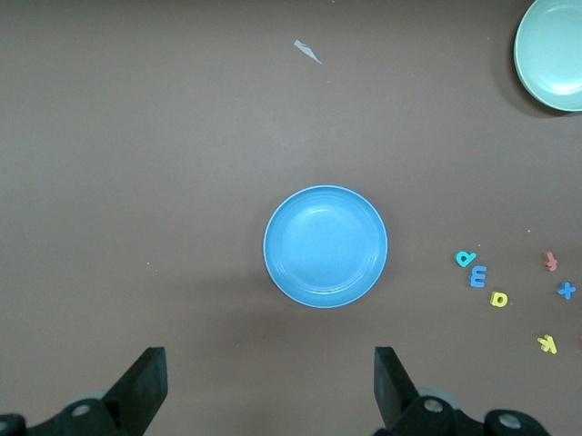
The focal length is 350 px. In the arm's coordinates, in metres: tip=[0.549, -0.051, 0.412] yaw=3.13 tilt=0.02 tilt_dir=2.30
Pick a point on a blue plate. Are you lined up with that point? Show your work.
Blue plate: at (326, 240)
Spot straight below the gripper: (283, 233)
Offset right in the image: about 0.068 m
Offset up in the image: about -0.013 m
Image right, in the arm's axes = (cos(yaw), sin(yaw)) = (cos(3.13), sin(3.13)) = (-1.000, 0.012)
Image up, in the arm's axes = (-sin(yaw), cos(yaw)) = (-0.012, -1.000)
Move = offset right * image right + offset up * image up = 0.068 * (-1.000, 0.012) + (-0.013) * (-0.012, -1.000) = (-0.068, 0.014) m
New position = tip + move = (0.549, -0.051) + (-0.068, 0.014) = (0.481, -0.037) m
Distance to move = sqrt((-0.068)^2 + 0.014^2) = 0.069 m
Lined up (within 0.02 m)? 0.069 >= 0.02, so no
